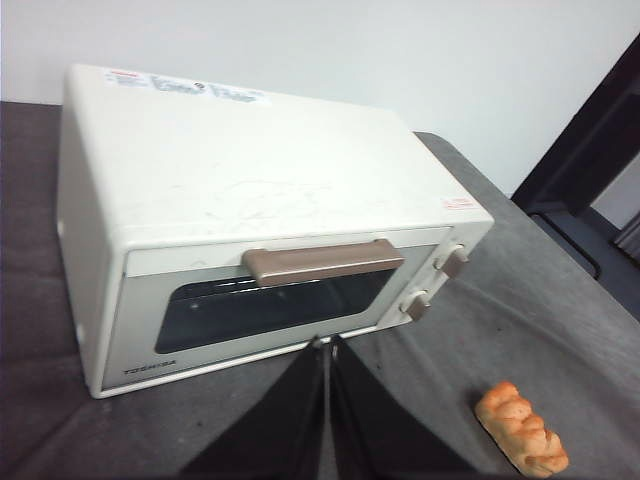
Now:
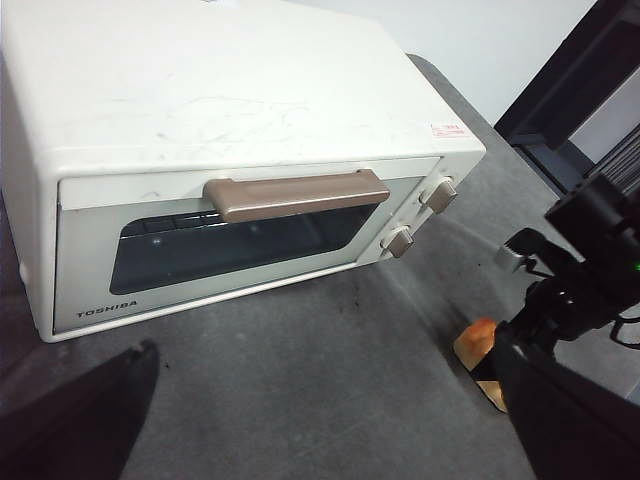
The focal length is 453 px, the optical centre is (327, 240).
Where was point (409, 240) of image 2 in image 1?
[426, 304]
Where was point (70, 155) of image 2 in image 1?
[137, 232]
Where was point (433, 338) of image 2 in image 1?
[454, 402]
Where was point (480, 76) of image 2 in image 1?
[493, 149]
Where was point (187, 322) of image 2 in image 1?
[218, 382]
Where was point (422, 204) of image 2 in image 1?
[437, 270]
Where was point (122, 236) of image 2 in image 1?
[171, 300]
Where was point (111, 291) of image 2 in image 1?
[155, 350]
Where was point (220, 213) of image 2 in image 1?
[255, 279]
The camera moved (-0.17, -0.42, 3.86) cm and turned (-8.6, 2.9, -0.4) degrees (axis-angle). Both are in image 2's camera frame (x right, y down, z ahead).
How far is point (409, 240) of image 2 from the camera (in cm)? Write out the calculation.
Same point in image 1: (426, 304)
Lens distortion: small
Corrected for the turn = (426, 304) rotated by (8.6, -2.9, 0.4) degrees = (401, 236)
Shift in x = 401 - 409 = -8 px, too small to triangulate
Depth by eye ≈ 48.0 cm
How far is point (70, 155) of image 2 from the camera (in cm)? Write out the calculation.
Same point in image 1: (137, 232)
Lens distortion: small
Corrected for the turn = (137, 232) rotated by (8.6, -2.9, 0.4) degrees = (107, 161)
Shift in x = 107 - 70 = 37 px
Pixels from centre = 107 - 327 = -220 px
Depth = (focal length × move right - pixels from centre × move ahead) / shift = (453 × (-0.17) - (-220) × 3.86) / 37 = (-77.01 - (-849.2)) / 37 = 772.19 / 37 = 20.9 cm
